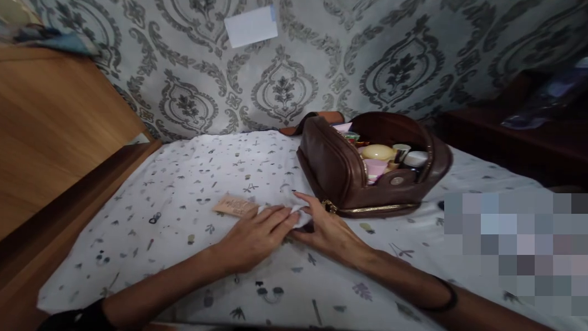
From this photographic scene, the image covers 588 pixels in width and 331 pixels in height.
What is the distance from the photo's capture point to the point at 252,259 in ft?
0.777

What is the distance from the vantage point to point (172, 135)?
65.1cm

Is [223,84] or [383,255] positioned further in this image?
[223,84]

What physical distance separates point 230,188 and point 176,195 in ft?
0.488

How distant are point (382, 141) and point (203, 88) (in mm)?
561

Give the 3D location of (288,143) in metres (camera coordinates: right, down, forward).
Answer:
(-0.024, -0.095, 0.600)

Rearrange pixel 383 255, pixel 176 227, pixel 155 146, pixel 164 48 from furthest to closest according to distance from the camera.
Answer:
pixel 155 146 > pixel 164 48 > pixel 176 227 > pixel 383 255

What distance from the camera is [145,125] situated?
0.576m

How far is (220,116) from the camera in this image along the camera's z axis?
61.8 centimetres

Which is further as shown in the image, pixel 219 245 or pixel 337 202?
pixel 337 202

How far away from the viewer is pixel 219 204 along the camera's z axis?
0.361m

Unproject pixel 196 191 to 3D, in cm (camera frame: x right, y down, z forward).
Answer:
(-25.6, 9.3, 41.3)

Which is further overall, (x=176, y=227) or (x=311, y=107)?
(x=311, y=107)

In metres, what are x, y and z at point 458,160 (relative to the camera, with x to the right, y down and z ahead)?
(0.369, -0.016, 0.534)

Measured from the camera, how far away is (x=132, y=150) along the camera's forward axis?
0.552m

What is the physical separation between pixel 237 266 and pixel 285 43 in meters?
0.686

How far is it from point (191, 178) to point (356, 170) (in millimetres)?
425

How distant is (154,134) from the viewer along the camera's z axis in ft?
2.049

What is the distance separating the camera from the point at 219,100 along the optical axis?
0.571 m

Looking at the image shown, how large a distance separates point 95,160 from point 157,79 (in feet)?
1.272

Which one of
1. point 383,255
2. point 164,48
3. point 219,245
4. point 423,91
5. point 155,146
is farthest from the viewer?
point 423,91

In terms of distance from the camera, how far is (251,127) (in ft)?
2.227

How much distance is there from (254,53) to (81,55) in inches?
18.96
